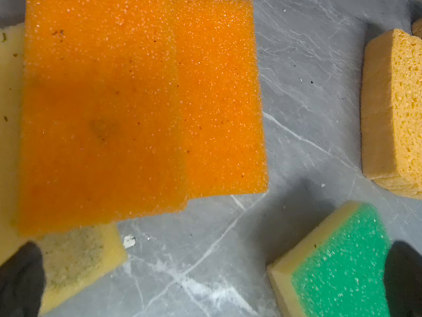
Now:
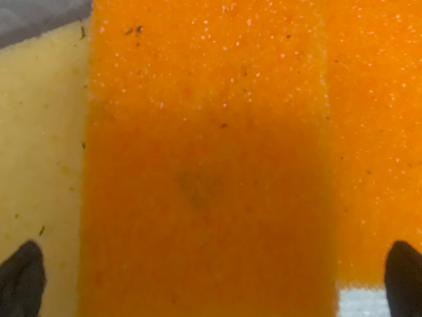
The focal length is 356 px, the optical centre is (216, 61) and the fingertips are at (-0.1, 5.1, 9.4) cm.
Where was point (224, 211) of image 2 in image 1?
[120, 142]
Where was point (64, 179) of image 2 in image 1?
out of view
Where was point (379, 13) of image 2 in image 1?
[203, 36]
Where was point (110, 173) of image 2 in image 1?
[43, 121]
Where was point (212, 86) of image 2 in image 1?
[109, 68]
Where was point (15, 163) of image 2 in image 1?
out of view
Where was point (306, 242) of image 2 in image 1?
[168, 156]
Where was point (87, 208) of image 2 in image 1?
[26, 145]
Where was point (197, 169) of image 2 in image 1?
[102, 117]
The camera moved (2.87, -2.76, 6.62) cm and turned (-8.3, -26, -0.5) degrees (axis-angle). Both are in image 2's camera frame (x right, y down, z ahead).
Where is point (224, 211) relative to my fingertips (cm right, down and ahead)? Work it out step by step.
Match in image 1: (120, 142)
Lens distortion: small
With the camera's turn undone = (120, 142) rotated by (8.3, 26, 0.5) degrees = (285, 87)
Disparity in y = 87 - 211 = -124 px
Pixels from centre = 87 - 61 = 26 px
Depth = (focal length * move down - pixels from centre * move ahead) / disparity = (356 * (-2.76) - 26 * 6.62) / (-124) = (-982.56 - 172.12) / (-124) = -1154.68 / (-124) = 9.3 cm
Right of the camera ≈ 0.2 cm
Down from the camera ≈ 3.7 cm
From the fingertips = (right, down, depth) - fingertips = (0.2, 3.7, 9.3) - (-0.1, 5.1, 9.4) = (0.3, -1.4, -0.1) cm
Would the fingertips close on that exact spot? maybe
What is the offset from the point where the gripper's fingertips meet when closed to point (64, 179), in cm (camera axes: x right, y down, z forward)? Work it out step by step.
Match in image 1: out of view, so can't triangulate
Estimated depth ≈ 11.4 cm
Right of the camera ≈ -4.9 cm
Down from the camera ≈ 3.5 cm
From the fingertips = (right, down, depth) - fingertips = (-4.9, 3.5, 11.4) - (-0.1, 5.1, 9.4) = (-4.8, -1.6, 2.0) cm
Would the fingertips close on that exact spot? no
